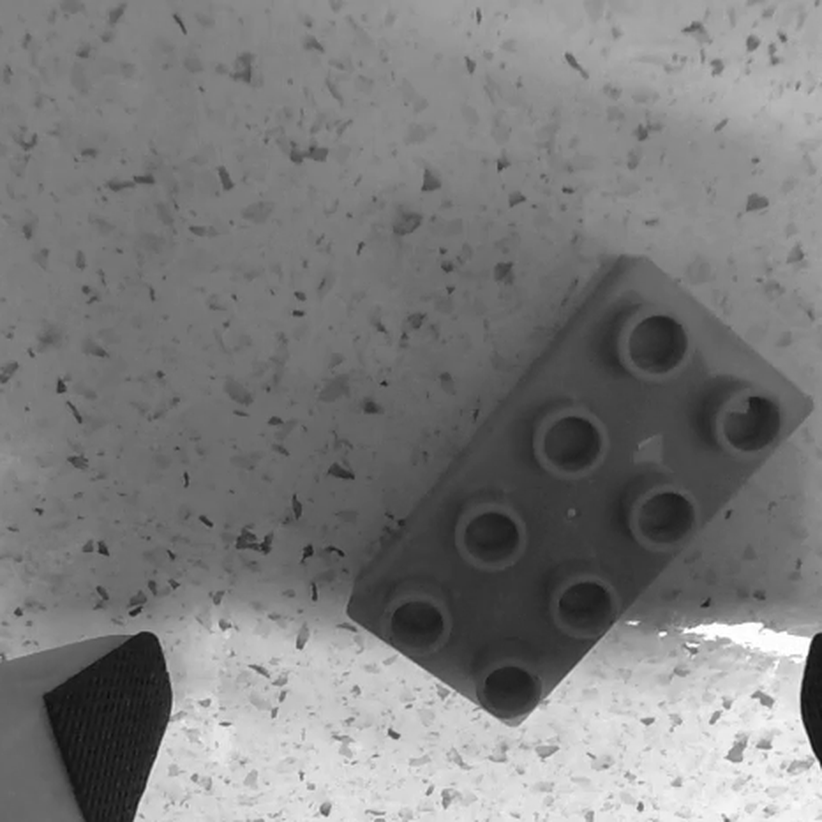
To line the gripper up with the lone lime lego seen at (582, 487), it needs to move 0.013 m to the right.
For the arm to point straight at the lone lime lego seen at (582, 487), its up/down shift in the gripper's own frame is 0.023 m up.
